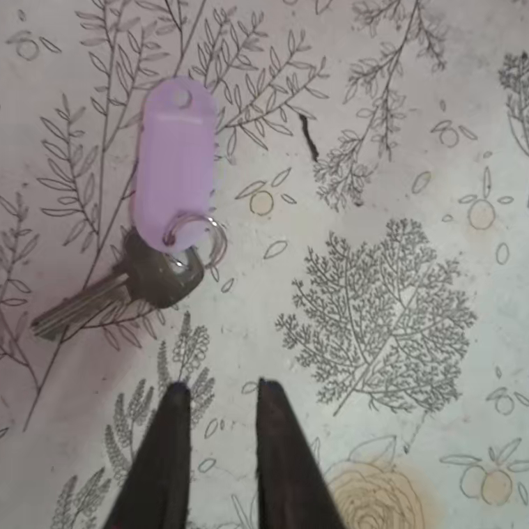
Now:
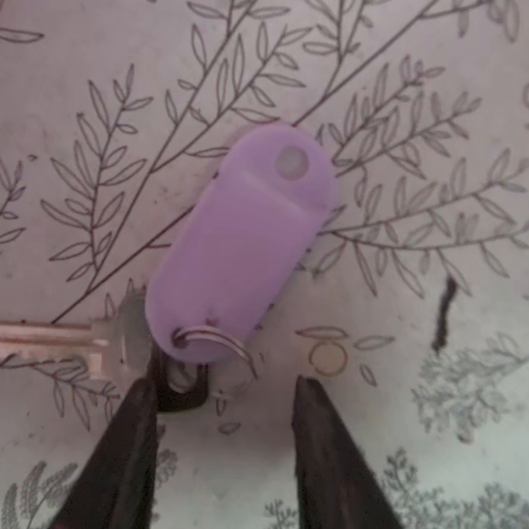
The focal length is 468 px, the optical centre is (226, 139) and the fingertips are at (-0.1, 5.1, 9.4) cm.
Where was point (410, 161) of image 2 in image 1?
[245, 63]
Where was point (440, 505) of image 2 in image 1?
[369, 253]
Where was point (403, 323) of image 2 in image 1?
[290, 156]
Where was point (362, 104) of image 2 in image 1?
[204, 47]
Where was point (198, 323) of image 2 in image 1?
[175, 219]
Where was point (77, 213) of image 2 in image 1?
[69, 204]
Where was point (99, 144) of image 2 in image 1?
[63, 152]
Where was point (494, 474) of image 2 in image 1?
[386, 215]
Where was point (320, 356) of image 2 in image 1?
[256, 204]
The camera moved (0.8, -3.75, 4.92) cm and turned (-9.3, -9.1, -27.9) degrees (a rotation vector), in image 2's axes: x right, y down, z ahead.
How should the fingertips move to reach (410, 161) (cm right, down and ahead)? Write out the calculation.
In image 1: (245, 63)
Lens distortion: small
With the camera's turn undone = (245, 63) rotated by (9.3, 9.1, 27.9) degrees = (375, 20)
Shift in y = 20 - 161 = -141 px
Pixels from centre = 20 - 139 = -119 px
Depth = (focal length × move down - pixels from centre × move ahead) / shift = (468 × (-3.75) - (-119) × 4.92) / (-141) = (-1755 - (-585.48)) / (-141) = -1169.52 / (-141) = 8.3 cm
Right of the camera = (x - centre x) × depth / focal length = (410 - 226) × 8.3 / 468 = 3.3 cm
Down from the camera = (y - centre y) × depth / focal length = (161 - 139) × 8.3 / 468 = 0.4 cm
Offset = (right, down, depth) - fingertips = (3.3, 0.4, 8.3) - (-0.1, 5.1, 9.4) = (3.4, -4.7, -1.1) cm
Is that point where the fingertips would close? no
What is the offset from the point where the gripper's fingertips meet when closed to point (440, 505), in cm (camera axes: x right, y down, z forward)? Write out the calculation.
In image 1: (369, 253)
Lens distortion: small
With the camera's turn undone = (369, 253) rotated by (9.3, 9.1, 27.9) degrees = (390, 253)
Shift in y = 253 - 505 = -252 px
Pixels from centre = 253 - 139 = 114 px
Depth = (focal length × move down - pixels from centre × move ahead) / shift = (468 × (-3.75) - 114 × 4.92) / (-252) = (-1755 - 560.88) / (-252) = -2315.88 / (-252) = 9.2 cm
Right of the camera ≈ 4.2 cm
Down from the camera ≈ 6.7 cm
Offset = (right, down, depth) - fingertips = (4.2, 6.7, 9.2) - (-0.1, 5.1, 9.4) = (4.3, 1.6, -0.2) cm
Is that point where the fingertips would close? maybe
